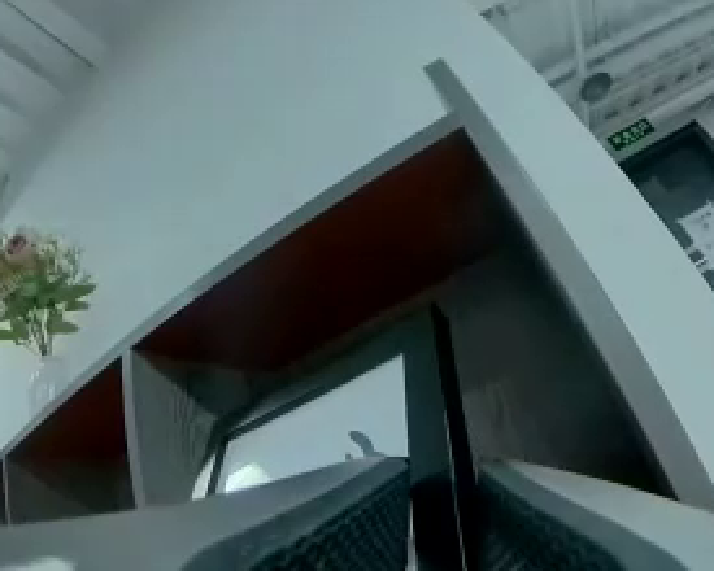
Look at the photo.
How far is point (502, 131) from me, looking through this camera?
11.7 inches
How far are point (671, 154) and point (380, 159) from each other?
142.1 inches
Need to know the nearer one: point (380, 159) or point (170, 234).
Point (380, 159)
Depth to point (671, 154), please.
97.9 inches
